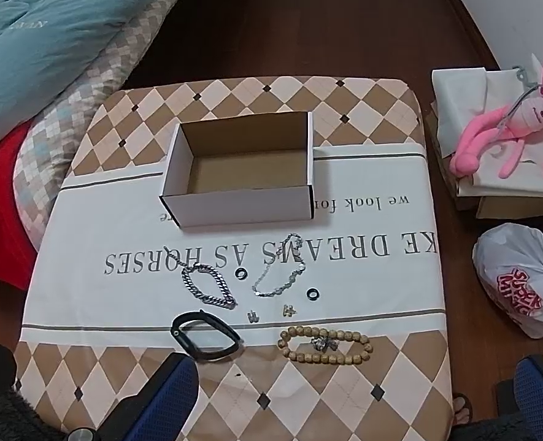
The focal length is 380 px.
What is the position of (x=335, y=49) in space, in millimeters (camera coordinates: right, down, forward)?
(222, -671, 1359)

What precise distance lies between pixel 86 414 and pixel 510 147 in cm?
101.9

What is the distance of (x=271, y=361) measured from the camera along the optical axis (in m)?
0.387

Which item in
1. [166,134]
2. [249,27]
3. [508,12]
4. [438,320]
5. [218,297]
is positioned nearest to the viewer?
[438,320]

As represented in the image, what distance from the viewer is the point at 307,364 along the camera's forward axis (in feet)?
1.246

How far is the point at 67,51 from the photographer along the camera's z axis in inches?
24.29

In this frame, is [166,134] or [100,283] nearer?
[100,283]

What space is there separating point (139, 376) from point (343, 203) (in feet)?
1.076

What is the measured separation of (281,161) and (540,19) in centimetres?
93.2

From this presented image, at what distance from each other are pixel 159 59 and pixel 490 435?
164.4 centimetres

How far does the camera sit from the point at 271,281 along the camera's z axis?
0.433 metres

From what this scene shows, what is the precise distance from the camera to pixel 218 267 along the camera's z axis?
0.452m

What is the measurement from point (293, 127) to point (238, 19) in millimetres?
1340

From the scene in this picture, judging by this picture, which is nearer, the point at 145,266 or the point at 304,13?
the point at 145,266

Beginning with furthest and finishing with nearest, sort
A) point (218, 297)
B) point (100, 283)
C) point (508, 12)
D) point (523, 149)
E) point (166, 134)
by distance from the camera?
point (508, 12)
point (523, 149)
point (166, 134)
point (100, 283)
point (218, 297)

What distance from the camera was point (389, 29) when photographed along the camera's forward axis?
55.61 inches

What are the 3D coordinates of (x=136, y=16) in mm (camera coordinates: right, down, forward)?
(-370, -514, 827)

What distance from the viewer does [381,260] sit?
1.401ft

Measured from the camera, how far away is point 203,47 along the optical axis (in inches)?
57.70

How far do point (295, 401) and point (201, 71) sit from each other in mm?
1306

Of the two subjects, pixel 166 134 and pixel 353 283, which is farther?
pixel 166 134

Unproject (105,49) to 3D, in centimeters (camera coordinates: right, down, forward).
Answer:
(-39.6, -38.6, 74.5)

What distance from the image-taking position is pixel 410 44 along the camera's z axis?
1345 mm
